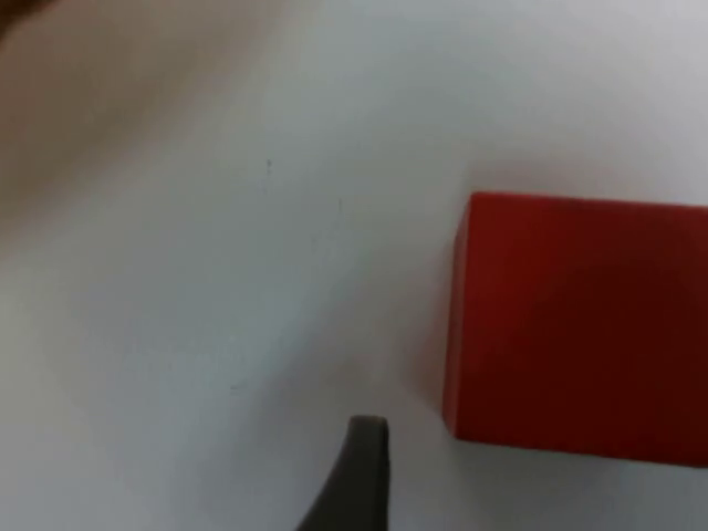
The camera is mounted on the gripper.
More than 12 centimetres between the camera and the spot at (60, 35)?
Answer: Yes
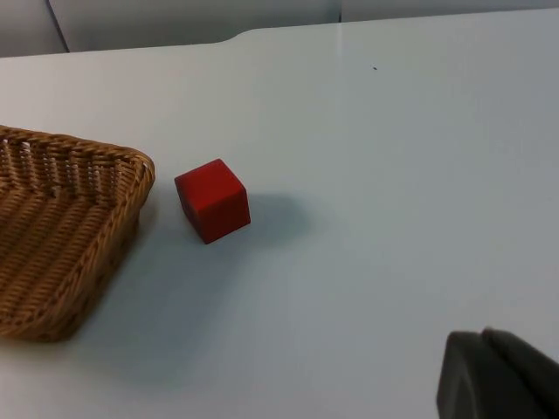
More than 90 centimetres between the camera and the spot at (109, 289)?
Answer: No
